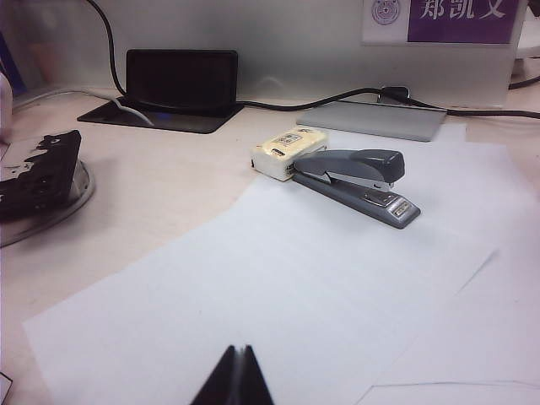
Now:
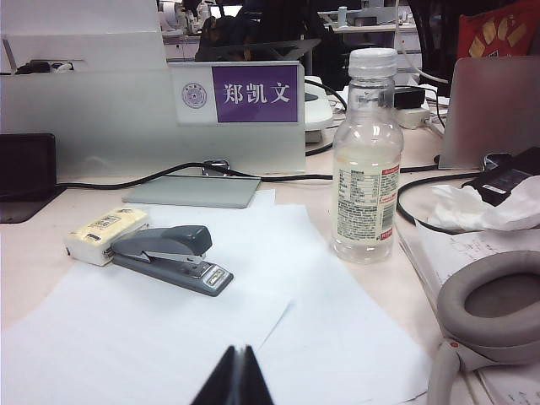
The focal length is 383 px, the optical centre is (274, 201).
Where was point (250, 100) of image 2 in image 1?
[452, 15]
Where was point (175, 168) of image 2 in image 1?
[350, 93]
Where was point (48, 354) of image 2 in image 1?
[242, 252]
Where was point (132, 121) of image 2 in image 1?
[312, 40]
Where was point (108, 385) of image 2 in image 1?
[298, 291]
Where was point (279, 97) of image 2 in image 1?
[492, 11]
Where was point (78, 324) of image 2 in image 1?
[266, 231]
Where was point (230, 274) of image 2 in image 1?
[417, 209]
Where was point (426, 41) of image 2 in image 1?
out of view
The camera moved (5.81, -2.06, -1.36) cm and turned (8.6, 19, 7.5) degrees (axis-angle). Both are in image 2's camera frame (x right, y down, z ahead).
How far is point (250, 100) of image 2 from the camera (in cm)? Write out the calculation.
In image 1: (452, 15)
Lens distortion: small
Corrected for the turn = (452, 15) rotated by (-8.6, -19, -7.5) degrees = (290, 82)
Disparity in x = 290 - 250 = 40 px
Pixels from centre = 290 - 274 = 16 px
Depth = (focal length × move right - pixels from centre × move ahead) / disparity = (383 × 5.81 - 16 × (-1.36)) / 40 = (2225.23 - (-21.76)) / 40 = 2246.99 / 40 = 56.2 cm
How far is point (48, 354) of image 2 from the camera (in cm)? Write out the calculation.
In image 1: (242, 252)
Lens distortion: small
Corrected for the turn = (242, 252) rotated by (-8.6, -19, -7.5) degrees = (114, 333)
Disparity in x = 114 - 48 = 66 px
Pixels from centre = 114 - 274 = -160 px
Depth = (focal length × move right - pixels from centre × move ahead) / disparity = (383 × 5.81 - (-160) × (-1.36)) / 66 = (2225.23 - 217.6) / 66 = 2007.63 / 66 = 30.4 cm
